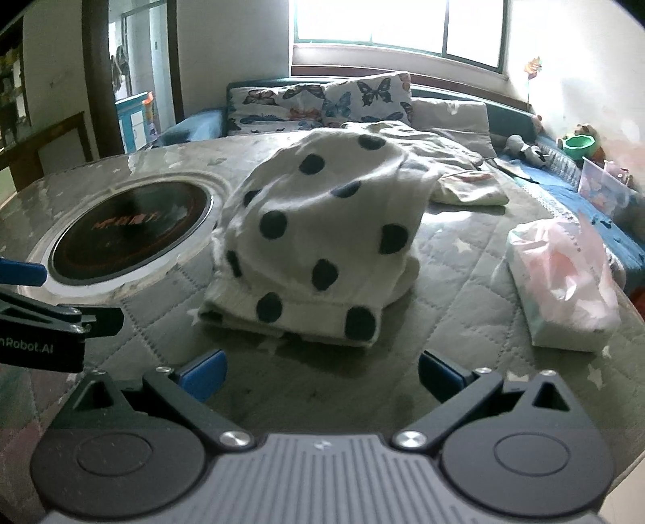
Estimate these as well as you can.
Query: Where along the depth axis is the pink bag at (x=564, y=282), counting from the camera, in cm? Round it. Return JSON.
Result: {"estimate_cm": 16}
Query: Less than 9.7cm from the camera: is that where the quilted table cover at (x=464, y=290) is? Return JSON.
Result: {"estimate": false}
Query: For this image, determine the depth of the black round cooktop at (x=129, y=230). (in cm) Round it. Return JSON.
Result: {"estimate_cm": 30}
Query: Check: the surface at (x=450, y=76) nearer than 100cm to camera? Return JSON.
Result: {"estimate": false}
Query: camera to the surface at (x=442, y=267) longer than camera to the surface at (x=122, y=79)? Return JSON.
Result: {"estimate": false}
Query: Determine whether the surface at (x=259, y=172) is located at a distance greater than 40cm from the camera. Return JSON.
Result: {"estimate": false}
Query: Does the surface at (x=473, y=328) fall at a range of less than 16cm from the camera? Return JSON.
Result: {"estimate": false}
